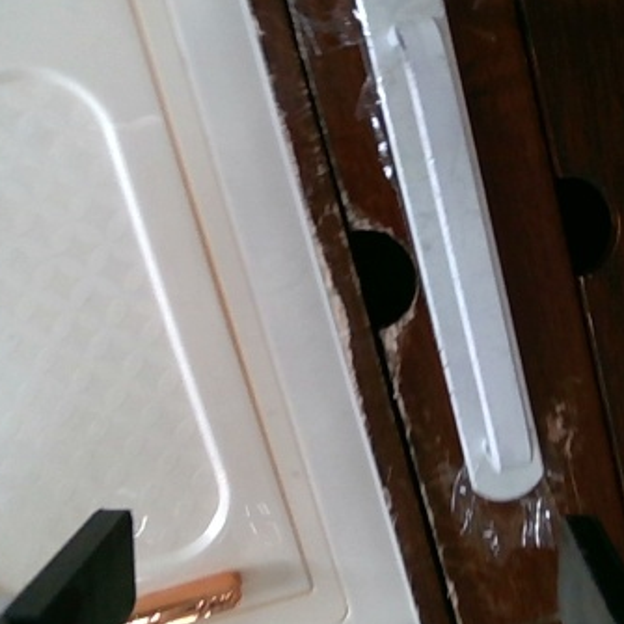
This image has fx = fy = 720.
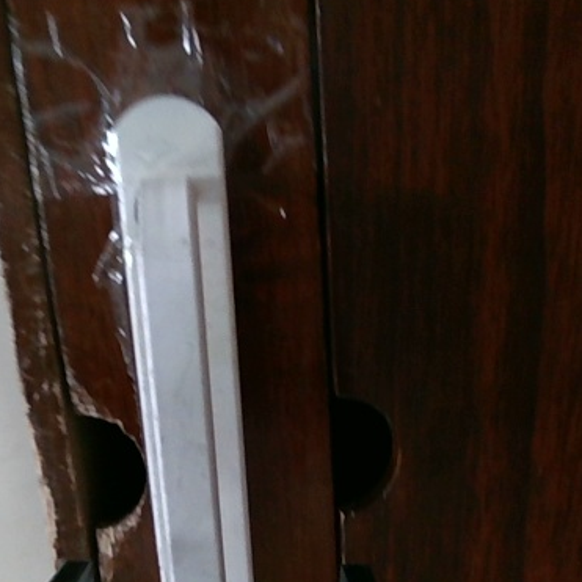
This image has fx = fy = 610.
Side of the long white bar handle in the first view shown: right.
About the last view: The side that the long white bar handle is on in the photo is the left.
